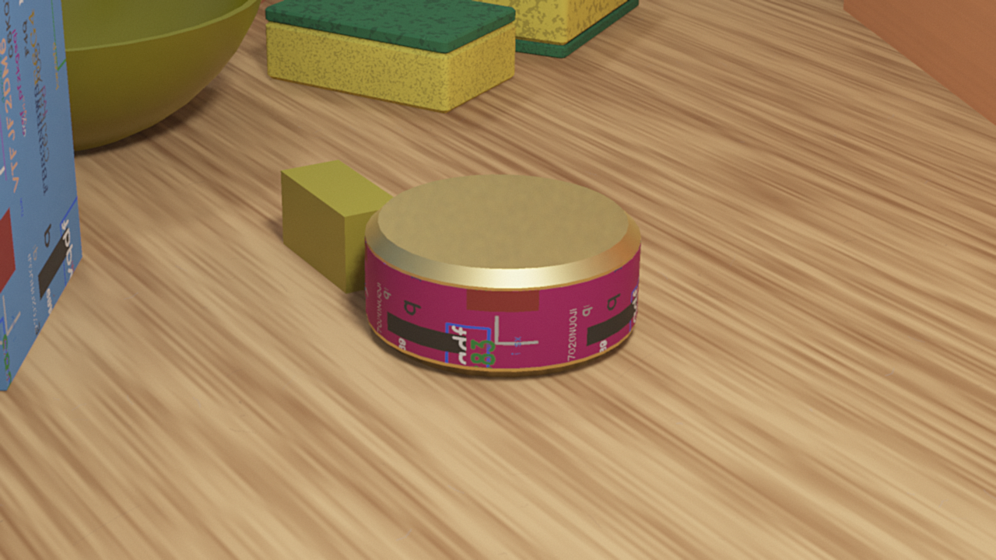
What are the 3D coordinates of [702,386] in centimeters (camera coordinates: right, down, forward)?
(6.0, 3.1, 53.8)

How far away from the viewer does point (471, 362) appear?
53.5cm

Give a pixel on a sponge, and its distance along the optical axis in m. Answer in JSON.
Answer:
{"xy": [393, 48], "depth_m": 0.758}

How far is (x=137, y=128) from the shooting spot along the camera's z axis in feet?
2.318

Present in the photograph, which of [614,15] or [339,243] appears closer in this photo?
[339,243]

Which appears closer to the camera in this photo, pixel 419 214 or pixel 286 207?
pixel 419 214

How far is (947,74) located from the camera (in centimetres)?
79.8

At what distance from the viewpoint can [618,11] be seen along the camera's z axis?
0.886 meters

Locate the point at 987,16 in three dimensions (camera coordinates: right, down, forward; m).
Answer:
(0.203, -0.109, 0.756)

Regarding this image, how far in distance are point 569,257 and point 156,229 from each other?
0.578 feet

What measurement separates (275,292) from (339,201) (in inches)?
1.44

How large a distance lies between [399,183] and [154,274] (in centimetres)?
11.5

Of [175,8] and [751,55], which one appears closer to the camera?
[175,8]

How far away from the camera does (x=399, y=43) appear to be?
75.5 centimetres

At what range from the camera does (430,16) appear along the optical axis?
0.775m

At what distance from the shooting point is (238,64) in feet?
2.678

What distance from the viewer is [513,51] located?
31.31 inches

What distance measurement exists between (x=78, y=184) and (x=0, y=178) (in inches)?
6.45
